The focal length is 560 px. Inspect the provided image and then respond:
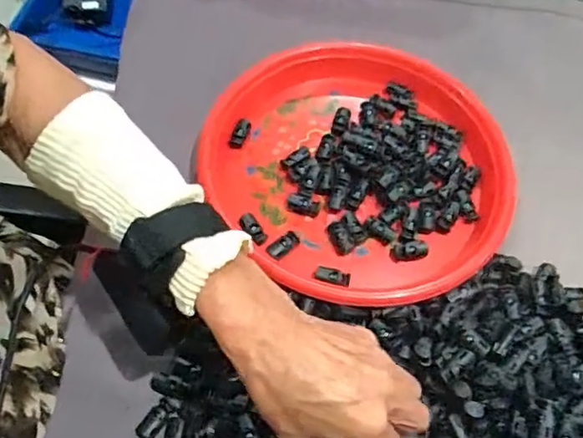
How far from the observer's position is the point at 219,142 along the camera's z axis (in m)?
0.49

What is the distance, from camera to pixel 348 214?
459 millimetres

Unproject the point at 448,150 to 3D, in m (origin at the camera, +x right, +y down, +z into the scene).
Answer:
(0.139, -0.061, 0.495)

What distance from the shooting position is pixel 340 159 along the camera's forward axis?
47.8cm

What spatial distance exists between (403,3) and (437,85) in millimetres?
142

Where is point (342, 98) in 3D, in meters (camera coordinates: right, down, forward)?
(0.048, -0.114, 0.532)

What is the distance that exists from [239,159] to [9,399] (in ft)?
0.82

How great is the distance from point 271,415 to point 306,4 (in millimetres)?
453

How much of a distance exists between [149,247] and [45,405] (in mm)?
146

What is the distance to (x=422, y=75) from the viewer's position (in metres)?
0.53

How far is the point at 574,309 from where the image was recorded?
16.50 inches

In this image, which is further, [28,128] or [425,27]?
[425,27]

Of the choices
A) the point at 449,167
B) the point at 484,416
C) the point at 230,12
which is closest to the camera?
the point at 484,416

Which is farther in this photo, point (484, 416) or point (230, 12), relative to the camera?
point (230, 12)

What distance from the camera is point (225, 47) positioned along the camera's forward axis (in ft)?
2.02

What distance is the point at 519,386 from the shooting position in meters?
0.36

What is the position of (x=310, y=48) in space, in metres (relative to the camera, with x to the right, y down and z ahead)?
(0.017, -0.157, 0.521)

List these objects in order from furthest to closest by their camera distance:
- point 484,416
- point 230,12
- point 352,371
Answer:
1. point 230,12
2. point 484,416
3. point 352,371

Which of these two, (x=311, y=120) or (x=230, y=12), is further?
(x=230, y=12)

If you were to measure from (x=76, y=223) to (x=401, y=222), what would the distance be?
275 millimetres

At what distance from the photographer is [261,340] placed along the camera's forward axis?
0.30 m

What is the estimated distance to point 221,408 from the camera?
0.37m

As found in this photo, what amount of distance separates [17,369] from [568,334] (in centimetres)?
38.3
